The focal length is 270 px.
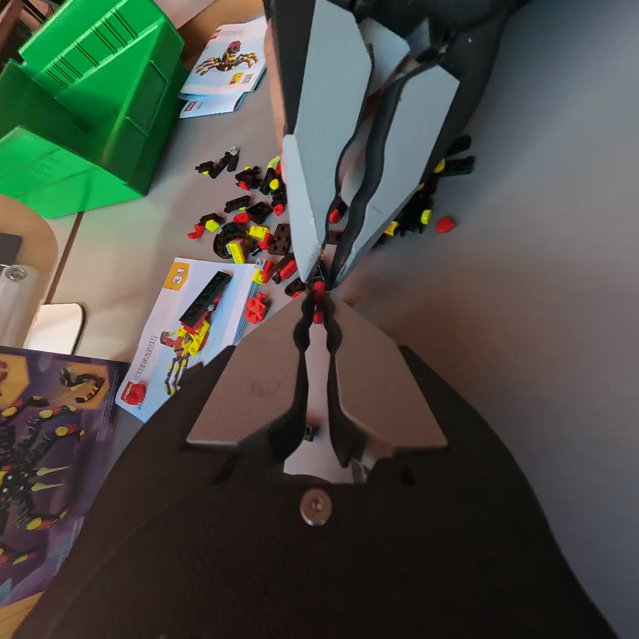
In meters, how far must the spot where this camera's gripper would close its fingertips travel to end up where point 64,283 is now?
0.37

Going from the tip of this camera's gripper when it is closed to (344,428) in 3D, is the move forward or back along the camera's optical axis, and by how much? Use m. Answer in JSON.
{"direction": "back", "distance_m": 0.082}

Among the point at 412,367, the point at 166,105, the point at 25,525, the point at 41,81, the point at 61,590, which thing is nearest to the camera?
the point at 61,590

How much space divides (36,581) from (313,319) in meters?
0.24

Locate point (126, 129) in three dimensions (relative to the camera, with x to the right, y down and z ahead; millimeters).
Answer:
(-197, -194, 274)

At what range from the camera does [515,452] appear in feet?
0.36

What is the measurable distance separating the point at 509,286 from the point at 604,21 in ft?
0.51

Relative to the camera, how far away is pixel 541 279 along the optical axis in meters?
0.12

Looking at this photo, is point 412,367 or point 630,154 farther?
point 630,154

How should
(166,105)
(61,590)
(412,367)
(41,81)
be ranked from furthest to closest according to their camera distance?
(41,81), (166,105), (412,367), (61,590)

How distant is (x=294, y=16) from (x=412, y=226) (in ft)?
0.33

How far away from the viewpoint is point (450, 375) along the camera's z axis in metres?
0.13

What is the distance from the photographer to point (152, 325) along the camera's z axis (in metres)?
0.23

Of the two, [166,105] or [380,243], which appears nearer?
[380,243]

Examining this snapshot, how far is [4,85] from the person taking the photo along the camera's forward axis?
1.262 ft

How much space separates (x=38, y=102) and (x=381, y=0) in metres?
0.60

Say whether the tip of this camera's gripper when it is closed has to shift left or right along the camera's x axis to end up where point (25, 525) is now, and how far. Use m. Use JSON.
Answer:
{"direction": "left", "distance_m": 0.184}

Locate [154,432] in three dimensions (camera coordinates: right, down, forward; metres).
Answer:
(-0.041, 0.028, 0.067)

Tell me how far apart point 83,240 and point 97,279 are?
94 millimetres

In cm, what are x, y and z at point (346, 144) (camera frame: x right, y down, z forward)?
(1.1, -7.2, 11.1)

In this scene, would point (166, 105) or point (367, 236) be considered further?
point (166, 105)

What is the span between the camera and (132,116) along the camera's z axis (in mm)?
278

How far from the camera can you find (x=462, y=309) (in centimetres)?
13.4

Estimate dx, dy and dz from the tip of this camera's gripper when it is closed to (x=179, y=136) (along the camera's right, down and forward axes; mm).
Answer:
(-166, -202, 166)

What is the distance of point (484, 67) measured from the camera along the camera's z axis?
4.41 inches

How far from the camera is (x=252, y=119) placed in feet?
0.86

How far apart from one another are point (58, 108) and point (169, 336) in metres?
0.51
